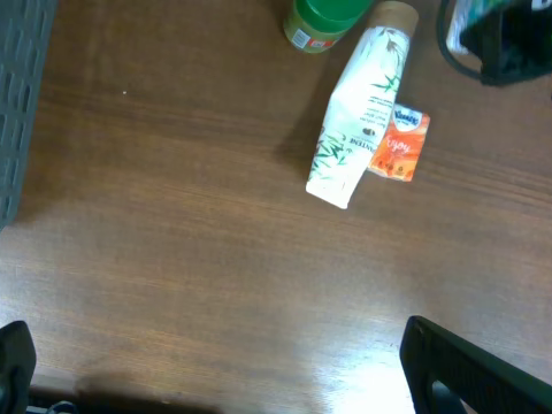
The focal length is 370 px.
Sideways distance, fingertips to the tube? Right by 0.15 m
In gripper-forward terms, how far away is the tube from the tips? 0.33 m
